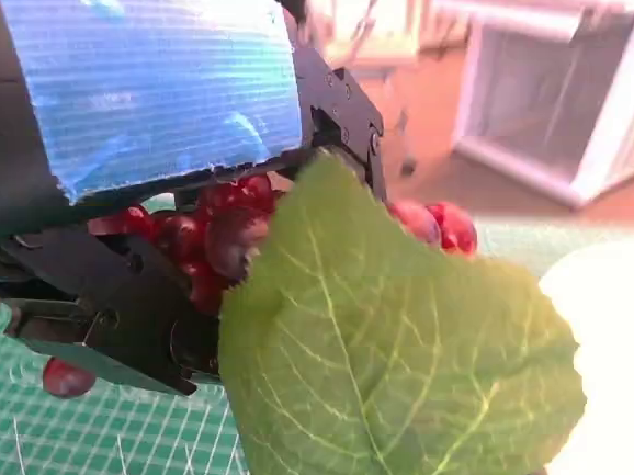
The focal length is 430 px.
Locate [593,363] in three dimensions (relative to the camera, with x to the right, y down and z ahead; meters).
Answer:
(0.151, 0.069, 0.236)

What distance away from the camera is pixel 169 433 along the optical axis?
0.695 ft

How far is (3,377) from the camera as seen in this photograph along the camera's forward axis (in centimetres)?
23.9

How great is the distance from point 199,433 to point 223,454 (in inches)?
0.68

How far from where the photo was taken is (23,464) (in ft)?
0.656

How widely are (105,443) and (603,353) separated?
27.0 centimetres

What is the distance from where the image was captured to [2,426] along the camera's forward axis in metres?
0.216

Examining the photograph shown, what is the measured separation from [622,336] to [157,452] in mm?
263

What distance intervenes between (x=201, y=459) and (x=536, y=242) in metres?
0.280

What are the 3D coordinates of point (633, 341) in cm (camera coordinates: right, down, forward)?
(18.1, 6.0, 24.9)

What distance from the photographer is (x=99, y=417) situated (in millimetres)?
219

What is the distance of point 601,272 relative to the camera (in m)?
0.254

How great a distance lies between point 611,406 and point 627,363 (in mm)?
34

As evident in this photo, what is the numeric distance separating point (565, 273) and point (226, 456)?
202 mm

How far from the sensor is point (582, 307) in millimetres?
246

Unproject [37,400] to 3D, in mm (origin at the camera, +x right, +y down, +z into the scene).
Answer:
(-153, 90, 227)

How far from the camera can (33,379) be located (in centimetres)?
23.7

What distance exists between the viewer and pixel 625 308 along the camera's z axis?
258 millimetres
